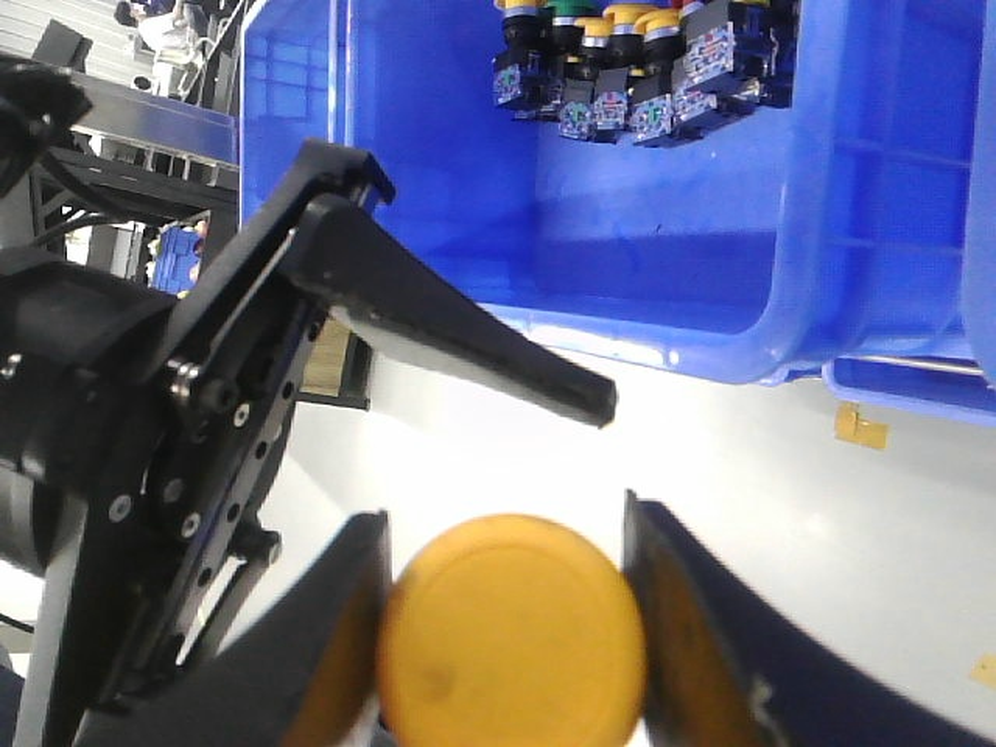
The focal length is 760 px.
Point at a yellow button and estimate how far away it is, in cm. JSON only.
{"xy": [509, 646], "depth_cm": 9.1}
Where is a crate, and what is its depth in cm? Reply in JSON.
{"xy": [789, 241], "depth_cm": 19.8}
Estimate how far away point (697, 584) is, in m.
0.088
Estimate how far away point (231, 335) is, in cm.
17.5
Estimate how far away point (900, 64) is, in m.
0.212
